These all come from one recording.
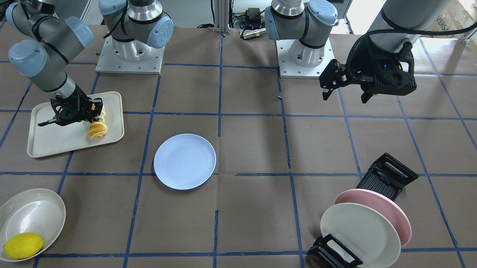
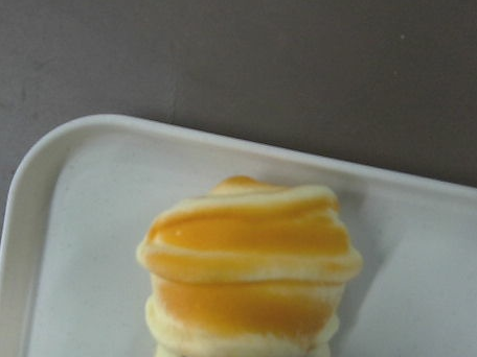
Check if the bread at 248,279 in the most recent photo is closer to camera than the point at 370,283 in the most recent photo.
yes
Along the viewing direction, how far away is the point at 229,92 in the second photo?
16.8 cm
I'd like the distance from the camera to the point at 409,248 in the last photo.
16.9 cm
